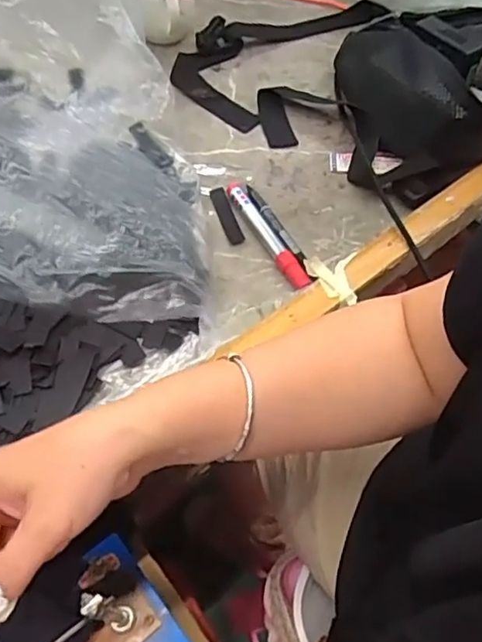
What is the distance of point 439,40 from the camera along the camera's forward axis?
61.8cm

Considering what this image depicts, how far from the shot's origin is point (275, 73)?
2.268 ft

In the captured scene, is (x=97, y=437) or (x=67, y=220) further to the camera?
(x=67, y=220)

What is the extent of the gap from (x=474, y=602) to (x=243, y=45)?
647mm

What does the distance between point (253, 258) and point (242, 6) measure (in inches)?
17.07

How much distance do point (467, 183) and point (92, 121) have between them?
38.0 centimetres

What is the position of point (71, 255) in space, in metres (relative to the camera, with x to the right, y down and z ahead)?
(-0.134, -0.053, 0.482)

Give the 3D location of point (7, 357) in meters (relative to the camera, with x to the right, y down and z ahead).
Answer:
(-0.176, 0.027, 0.464)

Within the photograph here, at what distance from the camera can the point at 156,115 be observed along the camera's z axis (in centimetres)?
59.2

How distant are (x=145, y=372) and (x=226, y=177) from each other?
0.230m

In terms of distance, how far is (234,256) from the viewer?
54.7cm

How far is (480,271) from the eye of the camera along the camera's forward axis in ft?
1.065

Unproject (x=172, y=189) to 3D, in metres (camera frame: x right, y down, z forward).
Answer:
(-0.064, -0.125, 0.561)

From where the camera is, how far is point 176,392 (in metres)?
0.342

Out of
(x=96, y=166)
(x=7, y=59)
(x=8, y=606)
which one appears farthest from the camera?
(x=7, y=59)

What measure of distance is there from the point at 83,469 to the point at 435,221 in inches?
15.18

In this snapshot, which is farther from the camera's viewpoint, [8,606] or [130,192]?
[130,192]

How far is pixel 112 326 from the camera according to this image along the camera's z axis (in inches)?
19.17

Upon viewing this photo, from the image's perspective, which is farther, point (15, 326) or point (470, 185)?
point (470, 185)

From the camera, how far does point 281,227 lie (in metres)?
0.552

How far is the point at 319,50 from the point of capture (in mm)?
723

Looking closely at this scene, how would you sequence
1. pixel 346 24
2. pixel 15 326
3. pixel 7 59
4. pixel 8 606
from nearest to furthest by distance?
pixel 8 606 < pixel 15 326 < pixel 7 59 < pixel 346 24

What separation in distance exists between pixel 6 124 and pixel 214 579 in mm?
759
